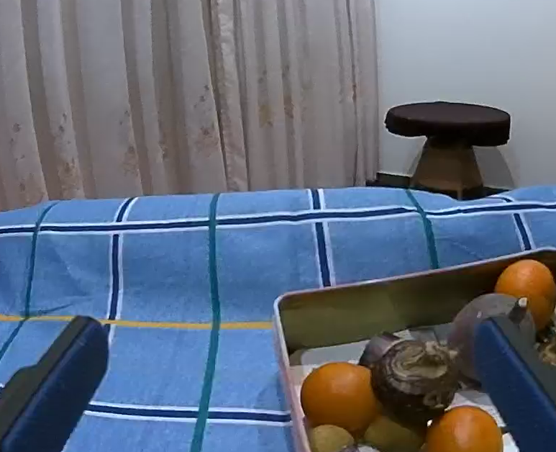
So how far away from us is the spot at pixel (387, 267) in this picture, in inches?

11.7 in

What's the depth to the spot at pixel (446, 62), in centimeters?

219.7 cm

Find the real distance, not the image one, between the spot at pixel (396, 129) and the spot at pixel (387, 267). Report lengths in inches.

68.6 in

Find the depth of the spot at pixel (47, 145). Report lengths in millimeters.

969 mm

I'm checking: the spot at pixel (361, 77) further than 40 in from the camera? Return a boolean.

true

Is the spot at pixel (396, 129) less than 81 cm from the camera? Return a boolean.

false

